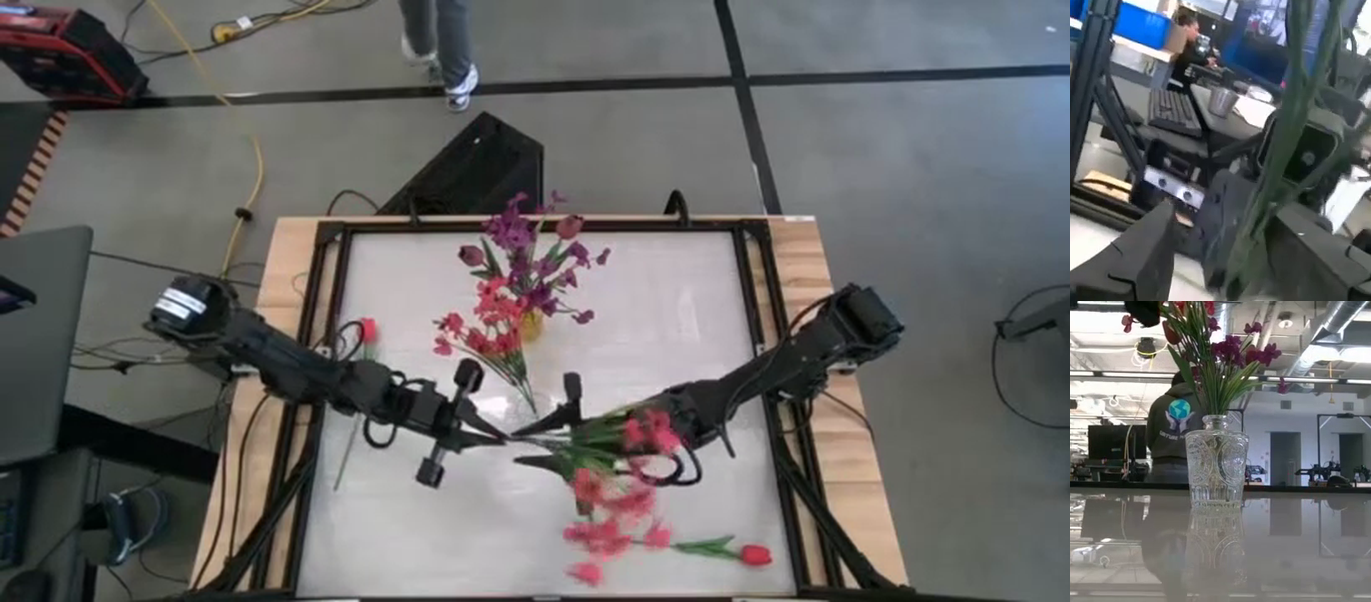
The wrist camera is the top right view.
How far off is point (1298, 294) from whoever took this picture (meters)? 0.079 meters.
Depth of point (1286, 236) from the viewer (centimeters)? 8.5 centimeters.
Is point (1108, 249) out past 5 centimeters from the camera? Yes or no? Yes.
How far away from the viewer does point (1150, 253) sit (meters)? 0.067 meters.
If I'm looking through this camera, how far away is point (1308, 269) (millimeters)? 74 millimeters.
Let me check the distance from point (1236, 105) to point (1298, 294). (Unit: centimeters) 97.3 centimeters.
